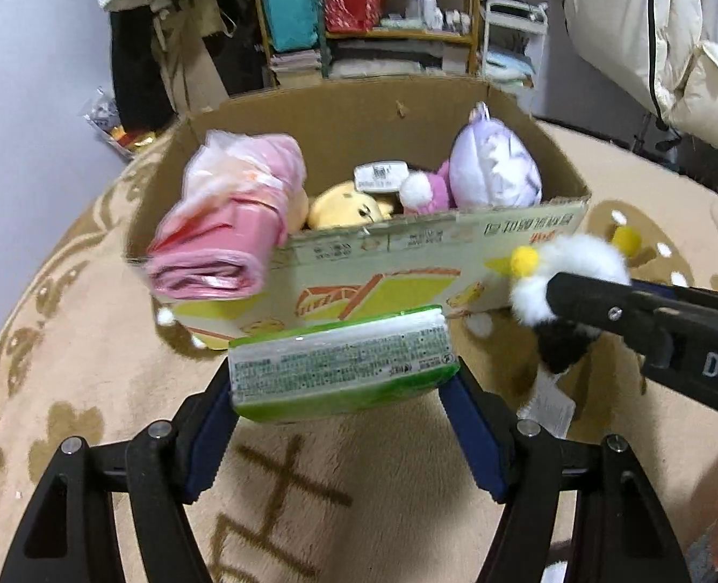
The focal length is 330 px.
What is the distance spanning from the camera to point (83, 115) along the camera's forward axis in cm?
69.4

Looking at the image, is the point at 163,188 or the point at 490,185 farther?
the point at 163,188

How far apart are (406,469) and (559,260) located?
139 mm

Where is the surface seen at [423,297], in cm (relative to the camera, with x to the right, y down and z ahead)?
(3.7, 0.3, 19.0)

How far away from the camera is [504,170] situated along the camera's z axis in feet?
0.443

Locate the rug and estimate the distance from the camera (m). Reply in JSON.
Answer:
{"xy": [80, 355], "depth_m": 0.205}

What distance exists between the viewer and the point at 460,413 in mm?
101

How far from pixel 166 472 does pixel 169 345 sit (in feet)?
0.594

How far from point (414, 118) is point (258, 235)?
0.192 meters

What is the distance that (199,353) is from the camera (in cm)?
21.5

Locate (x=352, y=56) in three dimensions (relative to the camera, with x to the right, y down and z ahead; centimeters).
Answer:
(-1.3, -77.6, 90.0)

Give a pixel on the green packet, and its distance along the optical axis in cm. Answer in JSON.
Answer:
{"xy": [343, 369], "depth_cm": 10.0}

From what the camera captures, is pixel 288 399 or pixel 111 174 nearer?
pixel 288 399

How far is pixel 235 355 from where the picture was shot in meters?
0.100

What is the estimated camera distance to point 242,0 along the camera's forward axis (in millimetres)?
775

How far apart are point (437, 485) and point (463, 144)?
0.613 feet

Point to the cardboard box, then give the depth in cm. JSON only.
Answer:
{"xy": [402, 253], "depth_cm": 15.0}

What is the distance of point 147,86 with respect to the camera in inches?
28.48

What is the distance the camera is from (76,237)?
1.018 feet

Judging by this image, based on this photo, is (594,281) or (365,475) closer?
(594,281)
